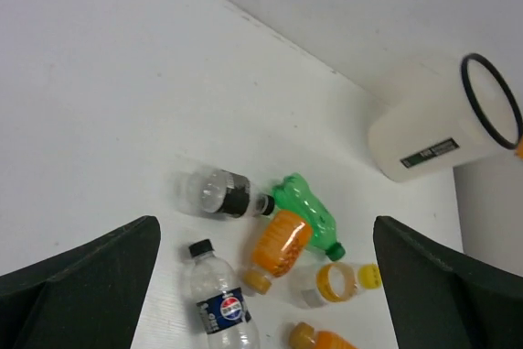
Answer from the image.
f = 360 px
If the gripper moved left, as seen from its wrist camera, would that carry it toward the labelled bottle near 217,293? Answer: yes
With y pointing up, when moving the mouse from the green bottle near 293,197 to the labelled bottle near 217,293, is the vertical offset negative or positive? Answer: negative
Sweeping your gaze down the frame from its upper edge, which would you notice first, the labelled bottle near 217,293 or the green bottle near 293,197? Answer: the green bottle
